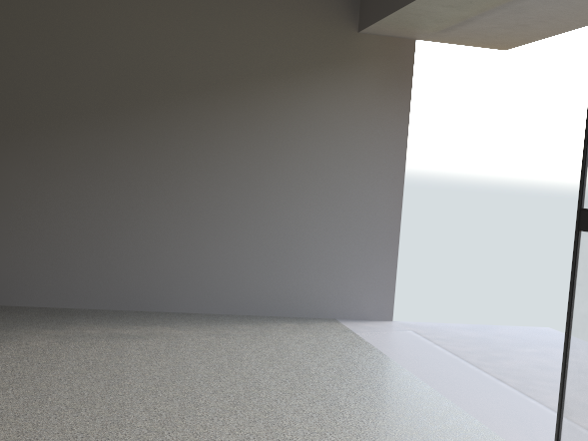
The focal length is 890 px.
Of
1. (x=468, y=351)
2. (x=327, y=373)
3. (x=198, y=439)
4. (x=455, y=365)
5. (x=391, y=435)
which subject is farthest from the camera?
(x=468, y=351)

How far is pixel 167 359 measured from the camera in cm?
520

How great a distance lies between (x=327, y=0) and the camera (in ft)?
23.1

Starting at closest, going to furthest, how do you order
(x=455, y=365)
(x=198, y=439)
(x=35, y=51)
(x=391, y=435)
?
(x=198, y=439) → (x=391, y=435) → (x=455, y=365) → (x=35, y=51)

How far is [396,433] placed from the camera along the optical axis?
3960 millimetres

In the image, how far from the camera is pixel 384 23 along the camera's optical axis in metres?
6.60

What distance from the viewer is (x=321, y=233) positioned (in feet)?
23.4

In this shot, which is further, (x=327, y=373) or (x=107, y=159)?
(x=107, y=159)

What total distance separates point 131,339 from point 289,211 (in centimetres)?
188

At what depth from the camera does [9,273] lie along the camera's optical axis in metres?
6.71

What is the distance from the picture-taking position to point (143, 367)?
4.95 m

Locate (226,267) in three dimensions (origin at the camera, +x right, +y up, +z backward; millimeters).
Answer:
(-534, -376, -7017)

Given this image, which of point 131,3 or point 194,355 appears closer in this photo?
point 194,355

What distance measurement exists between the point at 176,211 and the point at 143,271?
534 mm

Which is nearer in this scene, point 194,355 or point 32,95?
point 194,355

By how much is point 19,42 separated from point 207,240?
6.58 ft

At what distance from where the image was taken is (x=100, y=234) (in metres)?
6.82

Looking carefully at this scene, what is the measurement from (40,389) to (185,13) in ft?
11.5

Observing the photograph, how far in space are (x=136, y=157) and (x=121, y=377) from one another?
8.33 feet

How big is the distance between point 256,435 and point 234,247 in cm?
332

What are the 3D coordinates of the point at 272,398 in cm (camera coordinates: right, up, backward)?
(-11, -90, -445)

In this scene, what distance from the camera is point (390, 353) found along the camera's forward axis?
231 inches

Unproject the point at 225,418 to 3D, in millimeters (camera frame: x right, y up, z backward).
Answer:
(-313, -903, -4025)
